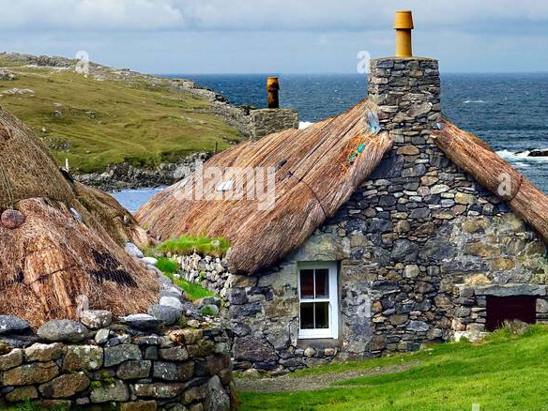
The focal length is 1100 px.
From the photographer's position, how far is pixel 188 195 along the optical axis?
29095 mm

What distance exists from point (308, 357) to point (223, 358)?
8.01 meters

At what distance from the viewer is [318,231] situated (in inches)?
921

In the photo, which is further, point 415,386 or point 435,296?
point 435,296

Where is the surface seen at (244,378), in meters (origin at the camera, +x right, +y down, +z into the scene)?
(-0.61, 3.55, 22.46)

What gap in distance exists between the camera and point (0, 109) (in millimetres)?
18767

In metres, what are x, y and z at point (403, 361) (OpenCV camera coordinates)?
(2.63, 3.19, 22.49)

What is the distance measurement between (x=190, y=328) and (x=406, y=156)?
9774mm

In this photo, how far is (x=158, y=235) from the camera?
94.5 ft

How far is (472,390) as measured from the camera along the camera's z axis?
1653 centimetres

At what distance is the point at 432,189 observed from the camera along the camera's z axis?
23.8 m

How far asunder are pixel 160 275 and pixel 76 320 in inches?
167

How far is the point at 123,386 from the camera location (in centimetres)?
1442

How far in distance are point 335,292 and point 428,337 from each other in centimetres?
227

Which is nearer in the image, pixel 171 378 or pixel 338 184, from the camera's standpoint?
pixel 171 378

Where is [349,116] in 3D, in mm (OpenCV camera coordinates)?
(1731, -2036, 25420)

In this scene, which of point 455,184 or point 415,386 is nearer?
point 415,386

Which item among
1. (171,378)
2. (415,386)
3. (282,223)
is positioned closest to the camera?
(171,378)

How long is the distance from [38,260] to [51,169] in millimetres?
2757

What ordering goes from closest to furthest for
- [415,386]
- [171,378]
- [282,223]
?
[171,378]
[415,386]
[282,223]

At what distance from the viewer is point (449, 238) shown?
937 inches

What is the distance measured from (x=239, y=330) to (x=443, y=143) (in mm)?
5902

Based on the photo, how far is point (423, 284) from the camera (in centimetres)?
2381
